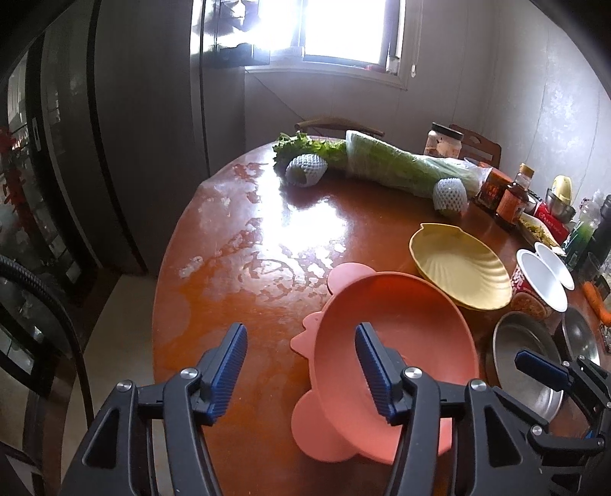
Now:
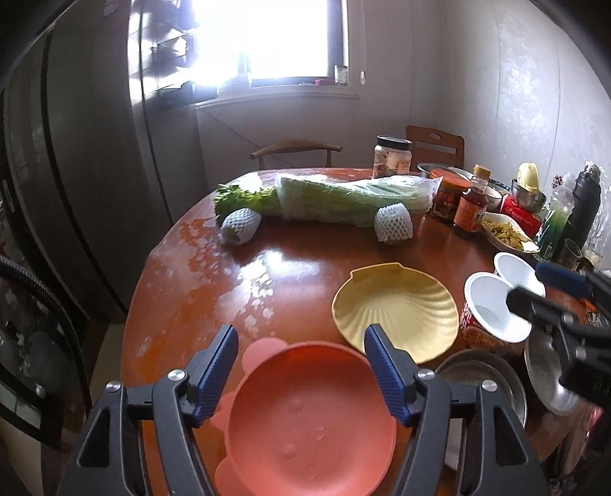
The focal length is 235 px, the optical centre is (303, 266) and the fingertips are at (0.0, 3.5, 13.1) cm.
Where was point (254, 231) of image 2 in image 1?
[320, 177]
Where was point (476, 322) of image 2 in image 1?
[527, 288]
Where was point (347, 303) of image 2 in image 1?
[418, 250]
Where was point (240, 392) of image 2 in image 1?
[328, 310]
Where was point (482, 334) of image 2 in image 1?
[530, 300]
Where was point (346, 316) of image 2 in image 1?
[419, 260]
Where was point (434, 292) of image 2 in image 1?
[487, 260]
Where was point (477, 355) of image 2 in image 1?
[523, 321]
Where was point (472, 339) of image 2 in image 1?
[519, 306]
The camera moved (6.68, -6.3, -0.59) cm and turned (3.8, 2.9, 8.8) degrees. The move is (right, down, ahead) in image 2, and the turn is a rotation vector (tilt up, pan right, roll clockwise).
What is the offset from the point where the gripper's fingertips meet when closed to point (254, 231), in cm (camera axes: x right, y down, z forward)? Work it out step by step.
Same point in image 1: (320, 177)
Lens distortion: small
With the camera's turn undone = (320, 177) rotated by (-3.8, -2.9, -8.8) degrees = (296, 194)
Shift in x = 296 − 254 = 42 px
Pixels from centre = 296 − 303 = -7 px
Depth = (focal length × move right − pixels from centre × move ahead) ÷ shift = (235 × 6.68 − (-7) × (-0.59)) ÷ 42 = (1569.8 − 4.13) ÷ 42 = 1565.67 ÷ 42 = 37.3 cm
Right of the camera ≈ -8.1 cm
Down from the camera ≈ -5.8 cm
Offset = (right, down, depth) − fingertips = (-8.1, -5.8, 37.3) − (0.0, 3.5, 13.1) = (-8.1, -9.3, 24.2) cm
Between the fingers? no
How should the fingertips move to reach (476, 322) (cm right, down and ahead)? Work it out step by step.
Same point in image 1: (527, 288)
Lens distortion: too large to triangulate
Depth by eye ≈ 19.8 cm
Right of the camera ≈ 18.7 cm
Down from the camera ≈ 6.1 cm
Offset = (right, down, depth) − fingertips = (18.7, 6.1, 19.8) − (0.0, 3.5, 13.1) = (18.7, 2.6, 6.7) cm
Between the fingers? no
